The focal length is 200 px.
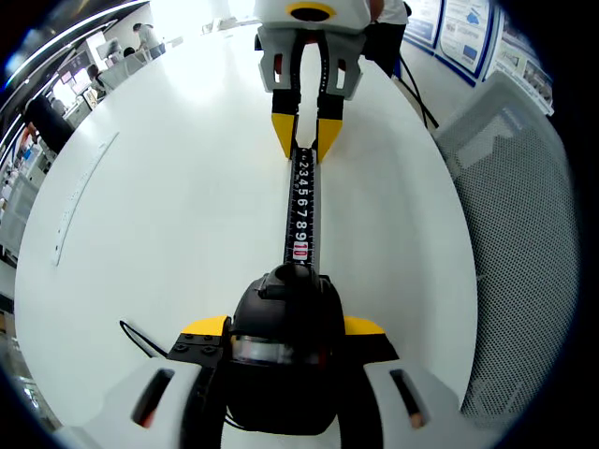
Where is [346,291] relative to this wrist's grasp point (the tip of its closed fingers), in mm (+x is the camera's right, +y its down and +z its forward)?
(37, -11, 22)

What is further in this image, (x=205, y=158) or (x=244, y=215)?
(x=205, y=158)

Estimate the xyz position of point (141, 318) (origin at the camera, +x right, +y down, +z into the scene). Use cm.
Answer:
(-13.3, 8.0, 12.4)

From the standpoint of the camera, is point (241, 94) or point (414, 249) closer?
point (414, 249)

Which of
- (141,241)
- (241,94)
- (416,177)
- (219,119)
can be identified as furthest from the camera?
(241,94)

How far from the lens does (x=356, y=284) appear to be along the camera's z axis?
13.9cm

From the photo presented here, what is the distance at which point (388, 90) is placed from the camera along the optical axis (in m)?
0.279

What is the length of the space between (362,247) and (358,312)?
5.2 cm

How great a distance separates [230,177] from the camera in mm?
182

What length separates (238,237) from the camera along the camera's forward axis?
0.512 feet

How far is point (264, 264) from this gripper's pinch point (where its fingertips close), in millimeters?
50

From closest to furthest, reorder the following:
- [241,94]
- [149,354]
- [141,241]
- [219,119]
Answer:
[149,354]
[141,241]
[219,119]
[241,94]

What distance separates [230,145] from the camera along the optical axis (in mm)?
202

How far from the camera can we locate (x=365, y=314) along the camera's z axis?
129mm

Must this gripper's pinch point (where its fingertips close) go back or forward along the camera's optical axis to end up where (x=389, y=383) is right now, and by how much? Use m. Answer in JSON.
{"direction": "back", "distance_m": 0.071}

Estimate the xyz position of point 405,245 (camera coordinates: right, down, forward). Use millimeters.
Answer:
(99, 16, 151)

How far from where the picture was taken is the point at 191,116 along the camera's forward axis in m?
0.240

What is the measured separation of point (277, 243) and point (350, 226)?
0.202ft

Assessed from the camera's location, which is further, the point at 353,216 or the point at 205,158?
the point at 205,158

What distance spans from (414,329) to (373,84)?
15.82 inches

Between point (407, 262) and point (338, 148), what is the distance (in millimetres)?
136

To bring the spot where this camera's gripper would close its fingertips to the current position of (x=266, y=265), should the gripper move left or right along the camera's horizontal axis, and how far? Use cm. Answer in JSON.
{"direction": "left", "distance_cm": 2.3}

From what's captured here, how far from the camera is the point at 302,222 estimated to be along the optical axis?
15.3 centimetres

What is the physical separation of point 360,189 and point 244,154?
12.3 cm

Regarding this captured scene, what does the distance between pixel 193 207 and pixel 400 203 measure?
197mm

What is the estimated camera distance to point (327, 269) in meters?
0.145

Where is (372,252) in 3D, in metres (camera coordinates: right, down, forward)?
(0.066, 0.020, 0.150)
